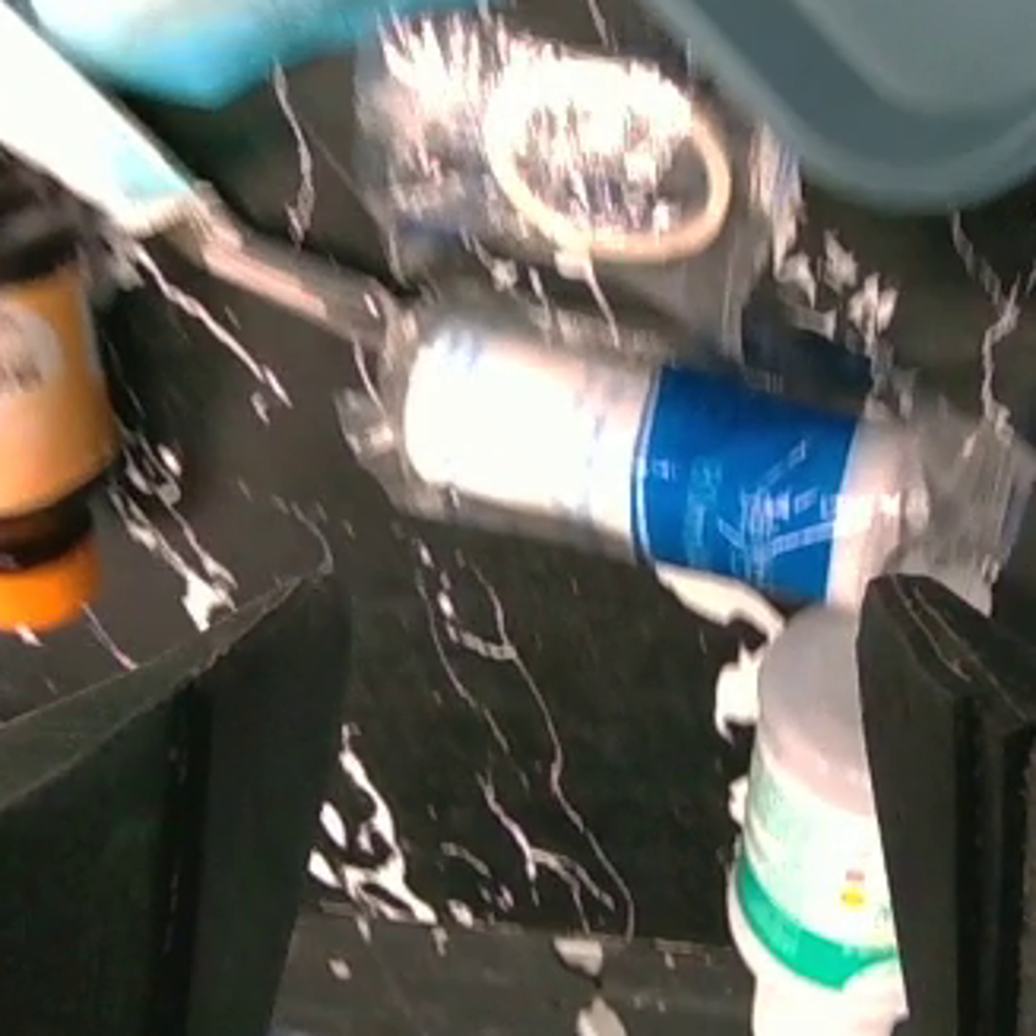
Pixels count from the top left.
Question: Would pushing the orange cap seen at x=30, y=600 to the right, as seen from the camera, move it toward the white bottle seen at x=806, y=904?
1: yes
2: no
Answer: 1

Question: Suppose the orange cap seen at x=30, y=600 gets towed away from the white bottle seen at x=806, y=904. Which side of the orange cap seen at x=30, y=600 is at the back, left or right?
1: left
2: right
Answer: 2

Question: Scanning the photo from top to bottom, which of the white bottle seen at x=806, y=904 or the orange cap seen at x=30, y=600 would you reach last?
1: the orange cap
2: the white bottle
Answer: 2

